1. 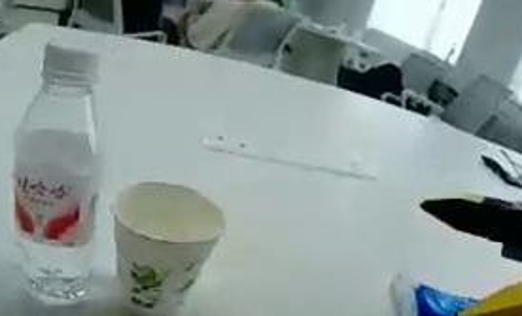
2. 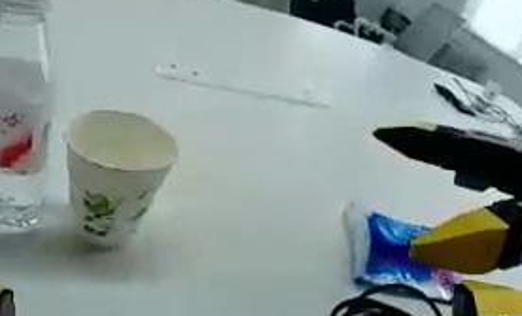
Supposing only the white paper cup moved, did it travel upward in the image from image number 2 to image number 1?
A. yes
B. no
B. no

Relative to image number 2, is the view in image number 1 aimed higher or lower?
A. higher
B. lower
A. higher

